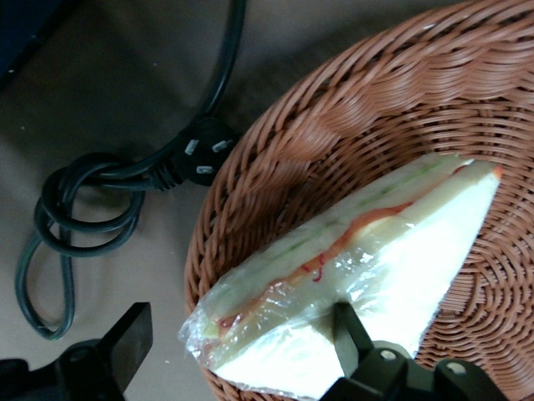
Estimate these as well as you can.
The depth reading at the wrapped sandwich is 5 inches.
